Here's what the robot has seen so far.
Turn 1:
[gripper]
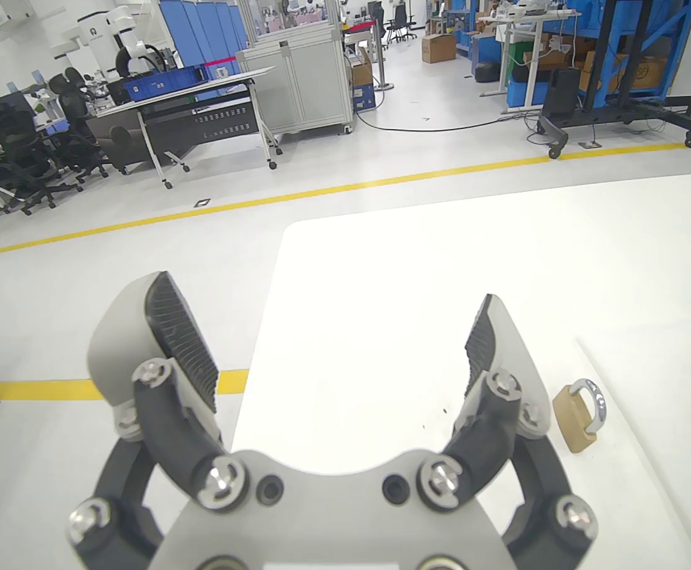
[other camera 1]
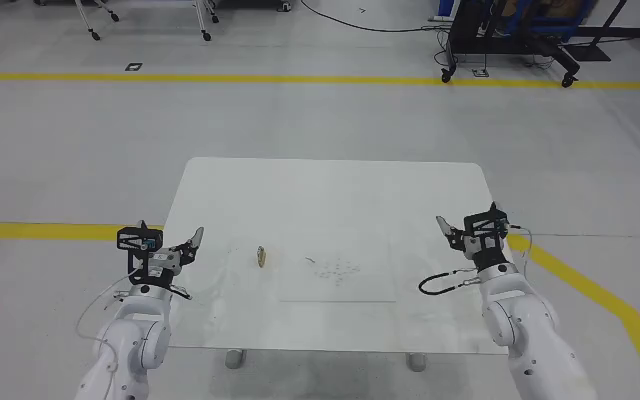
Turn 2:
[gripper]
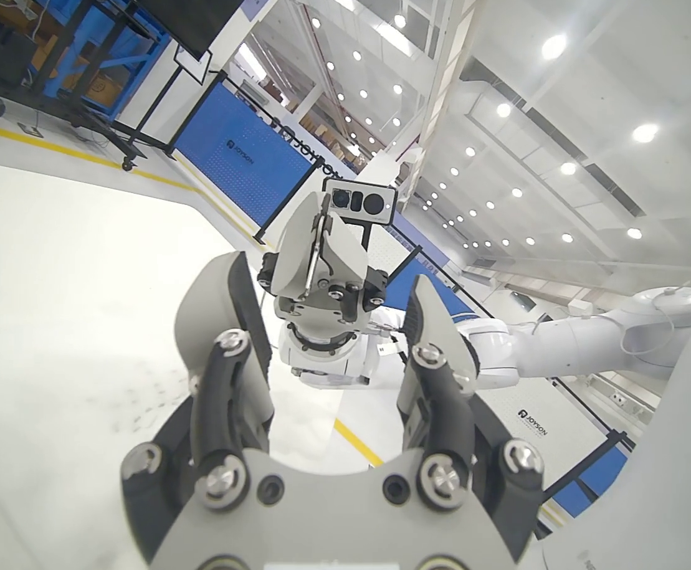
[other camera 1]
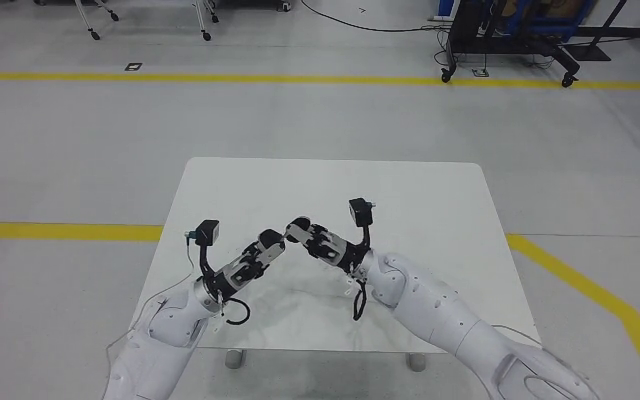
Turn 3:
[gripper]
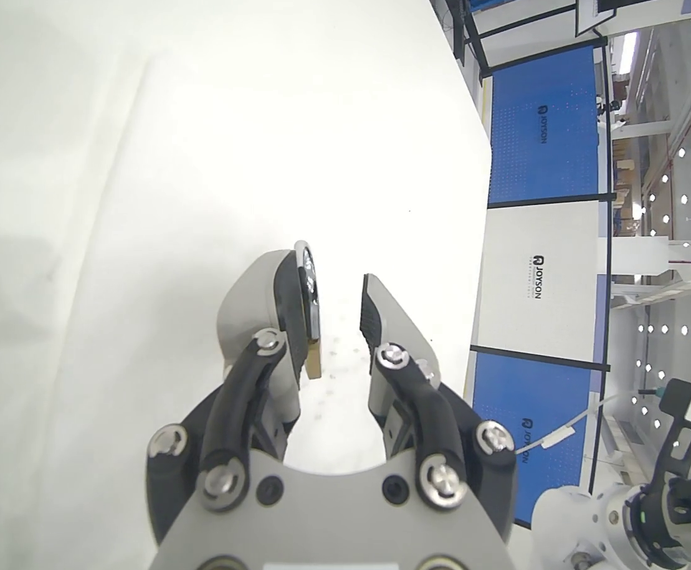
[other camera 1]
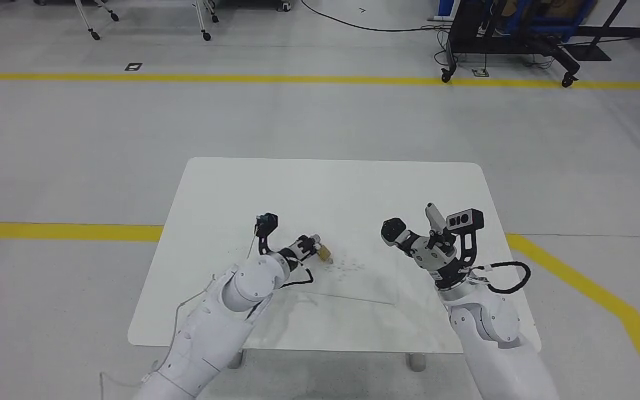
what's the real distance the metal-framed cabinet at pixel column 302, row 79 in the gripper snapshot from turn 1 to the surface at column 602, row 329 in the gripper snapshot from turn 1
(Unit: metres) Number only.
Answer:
3.27
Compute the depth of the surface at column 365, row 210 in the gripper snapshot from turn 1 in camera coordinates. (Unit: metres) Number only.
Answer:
1.95
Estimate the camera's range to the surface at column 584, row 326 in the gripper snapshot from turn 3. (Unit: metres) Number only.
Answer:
2.65
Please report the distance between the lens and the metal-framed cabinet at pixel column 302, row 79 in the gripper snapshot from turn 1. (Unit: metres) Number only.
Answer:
2.79
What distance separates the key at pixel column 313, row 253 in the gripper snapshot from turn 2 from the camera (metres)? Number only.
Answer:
0.19
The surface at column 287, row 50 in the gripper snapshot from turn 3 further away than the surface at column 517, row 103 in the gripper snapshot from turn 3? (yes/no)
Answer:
No
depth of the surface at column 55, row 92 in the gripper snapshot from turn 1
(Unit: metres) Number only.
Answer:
2.99
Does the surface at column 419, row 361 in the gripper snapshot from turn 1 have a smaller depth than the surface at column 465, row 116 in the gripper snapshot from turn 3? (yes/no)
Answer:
Yes
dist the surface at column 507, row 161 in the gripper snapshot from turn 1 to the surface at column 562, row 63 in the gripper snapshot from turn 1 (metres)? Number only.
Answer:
1.46
